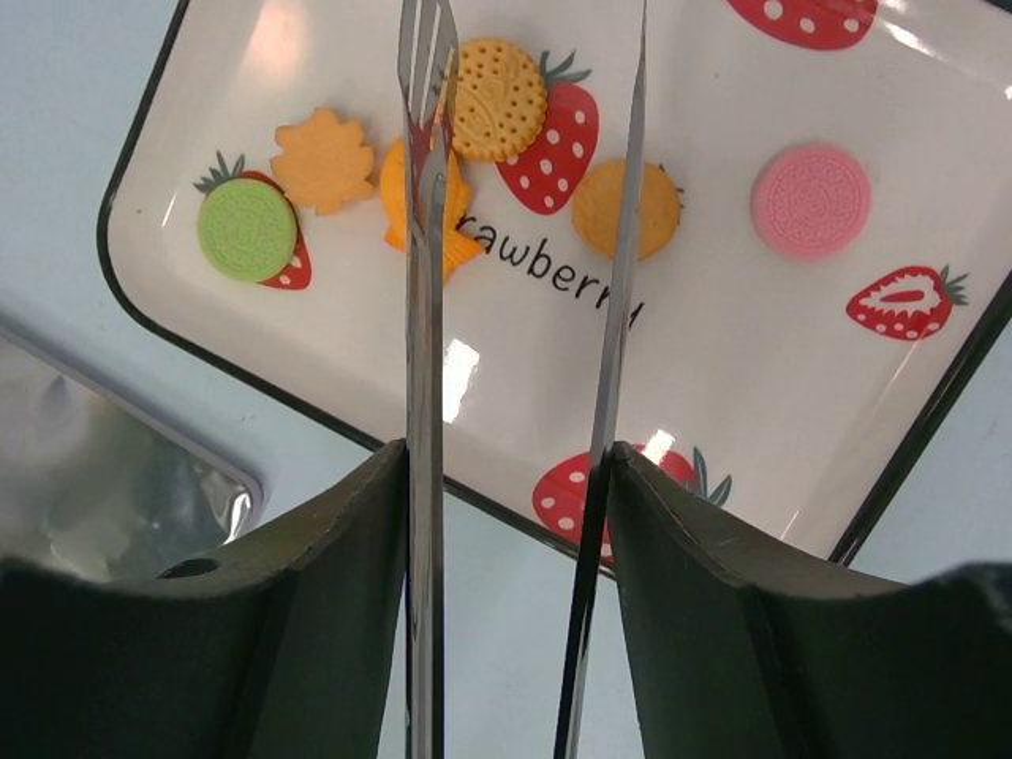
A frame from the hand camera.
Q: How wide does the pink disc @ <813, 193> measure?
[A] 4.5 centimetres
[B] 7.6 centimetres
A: [A] 4.5 centimetres
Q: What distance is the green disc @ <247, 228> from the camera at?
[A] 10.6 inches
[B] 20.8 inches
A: [A] 10.6 inches
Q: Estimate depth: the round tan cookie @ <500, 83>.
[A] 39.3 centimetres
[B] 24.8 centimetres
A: [B] 24.8 centimetres
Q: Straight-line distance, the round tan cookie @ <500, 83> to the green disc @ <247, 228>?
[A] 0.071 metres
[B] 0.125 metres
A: [B] 0.125 metres
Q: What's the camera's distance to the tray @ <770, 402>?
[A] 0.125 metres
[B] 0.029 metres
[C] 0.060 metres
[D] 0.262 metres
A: [D] 0.262 metres
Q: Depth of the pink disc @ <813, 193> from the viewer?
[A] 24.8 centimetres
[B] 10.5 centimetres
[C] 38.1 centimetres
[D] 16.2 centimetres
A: [A] 24.8 centimetres
